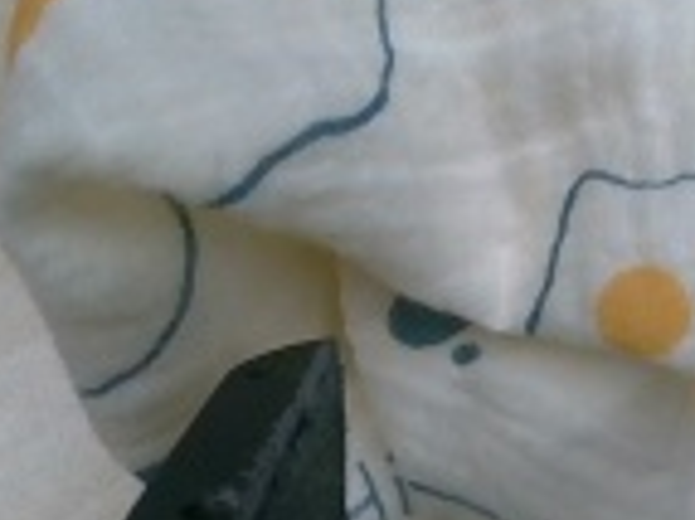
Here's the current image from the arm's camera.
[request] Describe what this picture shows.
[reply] A close-up of a rumpled, pale patterned fabric with a dark, angular object, probably part of the gripper, reaching in from the bottom edge.
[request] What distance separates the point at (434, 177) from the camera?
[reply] Looks like 4.3 inches.
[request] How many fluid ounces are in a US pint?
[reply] 16 fluid ounces
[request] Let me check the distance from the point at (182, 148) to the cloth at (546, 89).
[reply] Close to 1.4 inches.
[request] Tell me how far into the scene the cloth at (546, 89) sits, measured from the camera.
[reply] Approximately 4.3 inches.
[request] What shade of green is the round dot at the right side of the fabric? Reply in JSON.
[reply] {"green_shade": null, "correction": "The round dot at the right side is not green; it is yellow-orange."}
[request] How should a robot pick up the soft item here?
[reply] Pinch a raised fold and lift gently.
